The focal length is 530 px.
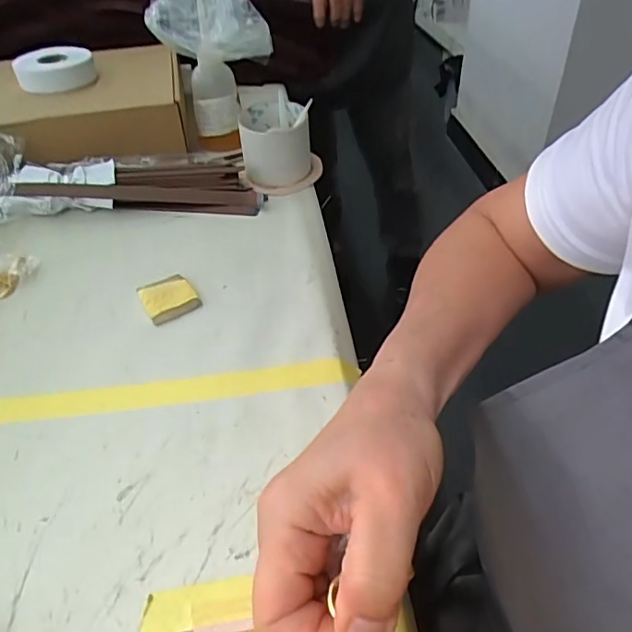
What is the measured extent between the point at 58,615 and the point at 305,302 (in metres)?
0.292

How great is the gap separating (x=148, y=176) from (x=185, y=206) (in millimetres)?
55

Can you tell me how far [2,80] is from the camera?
0.700 metres

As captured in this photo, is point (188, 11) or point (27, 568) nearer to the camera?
point (27, 568)

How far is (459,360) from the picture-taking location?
12.17 inches

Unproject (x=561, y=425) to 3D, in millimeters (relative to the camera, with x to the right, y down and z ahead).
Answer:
(111, 49, 240)

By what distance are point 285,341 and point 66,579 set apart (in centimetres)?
22.5

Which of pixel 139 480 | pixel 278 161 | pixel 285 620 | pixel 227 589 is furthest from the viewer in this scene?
pixel 278 161

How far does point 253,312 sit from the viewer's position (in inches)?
18.93

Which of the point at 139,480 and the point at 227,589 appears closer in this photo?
the point at 227,589

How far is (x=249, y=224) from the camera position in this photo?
585 millimetres

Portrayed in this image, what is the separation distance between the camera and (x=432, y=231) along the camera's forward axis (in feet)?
6.444

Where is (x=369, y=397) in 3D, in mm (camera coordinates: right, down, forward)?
(24, 37, 242)

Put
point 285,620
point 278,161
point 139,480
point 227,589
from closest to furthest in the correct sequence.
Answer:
point 285,620
point 227,589
point 139,480
point 278,161

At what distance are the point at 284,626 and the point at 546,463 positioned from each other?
0.430ft

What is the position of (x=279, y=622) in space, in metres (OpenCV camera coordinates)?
(-0.014, 0.117, 0.204)

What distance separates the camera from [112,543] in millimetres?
327

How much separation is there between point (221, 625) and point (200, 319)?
0.252m

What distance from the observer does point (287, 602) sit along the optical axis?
0.205m

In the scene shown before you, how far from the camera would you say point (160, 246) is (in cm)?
54.7

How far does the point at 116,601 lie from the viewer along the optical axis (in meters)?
0.301

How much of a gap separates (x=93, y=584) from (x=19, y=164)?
48.5 centimetres

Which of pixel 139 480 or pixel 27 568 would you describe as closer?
pixel 27 568
